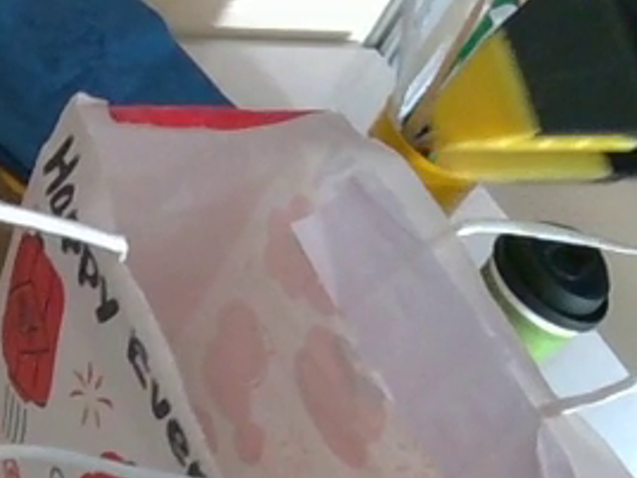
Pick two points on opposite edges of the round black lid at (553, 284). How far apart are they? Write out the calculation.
Actual span ≈ 7.4 cm
Opposite edges: (501, 276), (608, 294)
Span in the image = √((608 - 501)² + (294 - 276)²) = 109 px
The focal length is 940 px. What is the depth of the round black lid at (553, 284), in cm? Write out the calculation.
Depth = focal length · actual span / span in the image = 940 · 7.4 / 109 = 63.8 cm
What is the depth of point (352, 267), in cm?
34.9
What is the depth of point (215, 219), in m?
0.35
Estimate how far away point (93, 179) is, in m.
0.28
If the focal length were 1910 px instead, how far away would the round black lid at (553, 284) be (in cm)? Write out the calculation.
Depth = focal length · actual span / span in the image = 1910 · 7.4 / 109 = 129.7 cm
